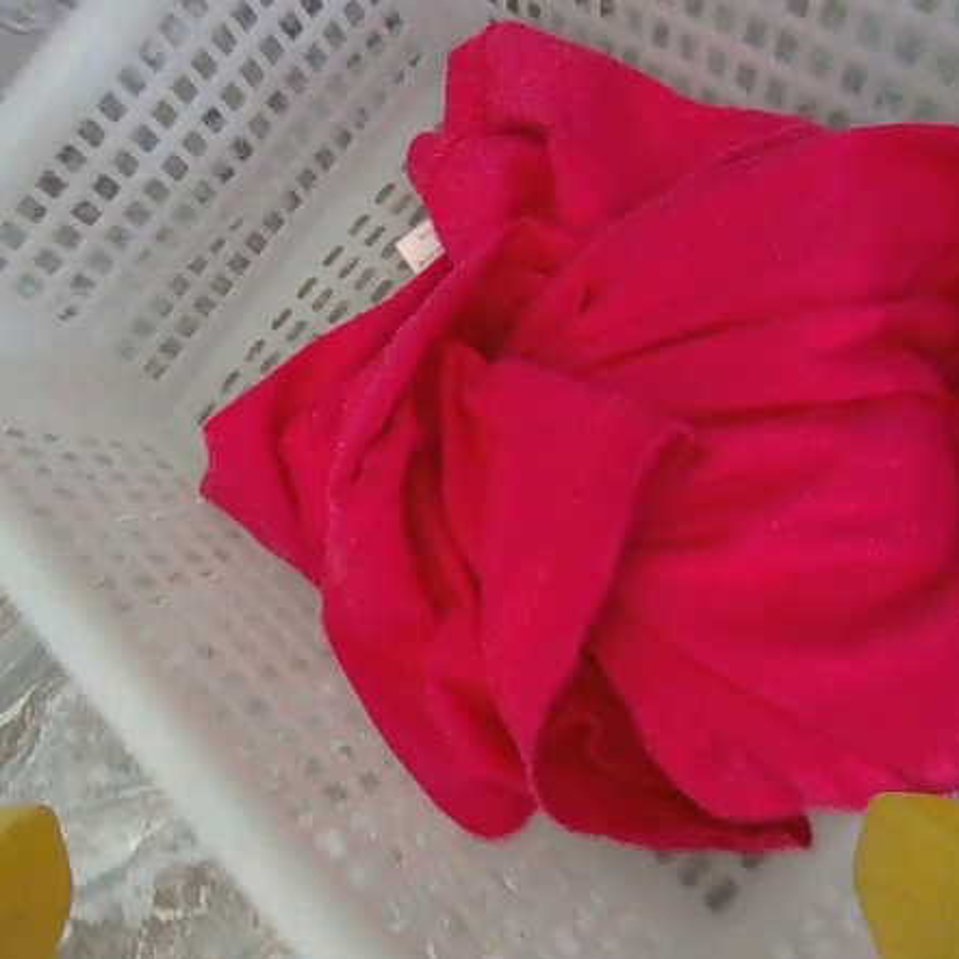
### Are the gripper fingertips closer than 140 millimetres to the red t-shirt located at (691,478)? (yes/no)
yes

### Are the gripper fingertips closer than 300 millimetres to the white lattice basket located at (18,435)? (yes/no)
yes

